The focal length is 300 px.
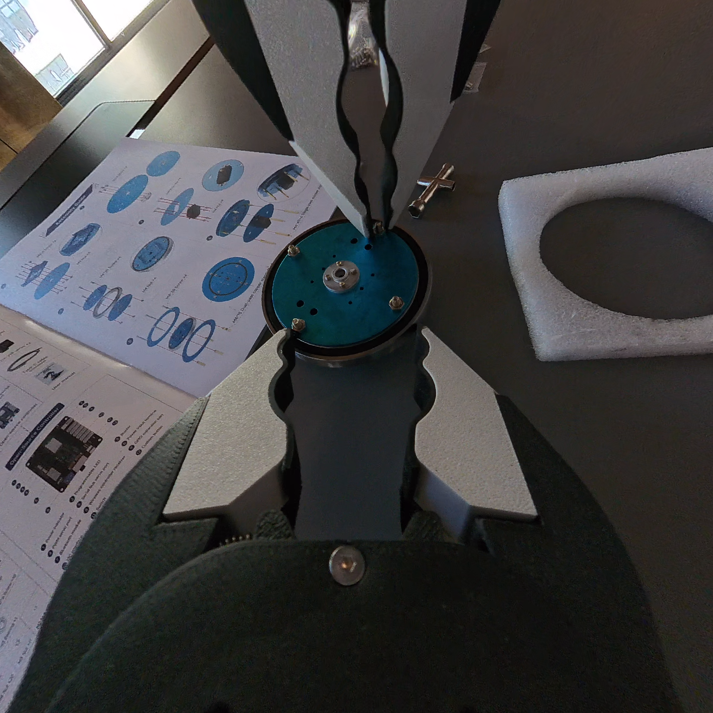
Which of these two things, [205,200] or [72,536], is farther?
[205,200]

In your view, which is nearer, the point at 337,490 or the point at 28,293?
the point at 337,490

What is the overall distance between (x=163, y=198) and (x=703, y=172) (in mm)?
376

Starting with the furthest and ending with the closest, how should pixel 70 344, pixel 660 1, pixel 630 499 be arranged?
1. pixel 660 1
2. pixel 70 344
3. pixel 630 499

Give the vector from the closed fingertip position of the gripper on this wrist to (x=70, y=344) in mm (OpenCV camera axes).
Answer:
(-204, 6, 61)

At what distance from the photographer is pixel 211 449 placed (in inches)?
2.95

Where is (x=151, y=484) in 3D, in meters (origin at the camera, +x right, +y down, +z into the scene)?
(-0.046, 0.029, 0.067)

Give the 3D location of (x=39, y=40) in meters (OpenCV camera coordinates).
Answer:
(-2.521, -2.515, 2.382)

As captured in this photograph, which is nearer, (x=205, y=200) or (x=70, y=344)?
(x=70, y=344)

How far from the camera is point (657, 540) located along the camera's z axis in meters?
0.12

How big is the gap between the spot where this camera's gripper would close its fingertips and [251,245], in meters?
0.12

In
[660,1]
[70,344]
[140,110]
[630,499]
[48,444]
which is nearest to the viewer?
[630,499]

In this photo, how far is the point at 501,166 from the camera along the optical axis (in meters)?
0.21

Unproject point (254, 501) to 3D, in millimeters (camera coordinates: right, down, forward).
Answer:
(-23, 32, 66)

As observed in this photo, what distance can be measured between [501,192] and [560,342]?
105 mm

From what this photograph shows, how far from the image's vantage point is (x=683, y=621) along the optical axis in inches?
4.14

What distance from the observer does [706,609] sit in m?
0.10

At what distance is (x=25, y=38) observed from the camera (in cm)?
231.4

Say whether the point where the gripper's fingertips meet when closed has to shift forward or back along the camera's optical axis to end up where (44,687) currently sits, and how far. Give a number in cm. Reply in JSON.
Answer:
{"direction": "back", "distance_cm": 11.1}

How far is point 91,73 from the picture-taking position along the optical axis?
265.9cm

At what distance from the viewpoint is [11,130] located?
6.176 ft

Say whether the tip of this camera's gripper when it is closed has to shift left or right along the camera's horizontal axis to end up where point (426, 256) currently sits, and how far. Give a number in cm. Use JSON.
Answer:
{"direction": "right", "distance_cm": 3.8}

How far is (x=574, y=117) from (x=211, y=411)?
29.6 centimetres

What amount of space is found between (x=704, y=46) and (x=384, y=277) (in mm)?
301

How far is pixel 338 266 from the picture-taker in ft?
0.53

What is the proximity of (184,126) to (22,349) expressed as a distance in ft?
0.86

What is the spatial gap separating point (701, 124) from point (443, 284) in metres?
0.20
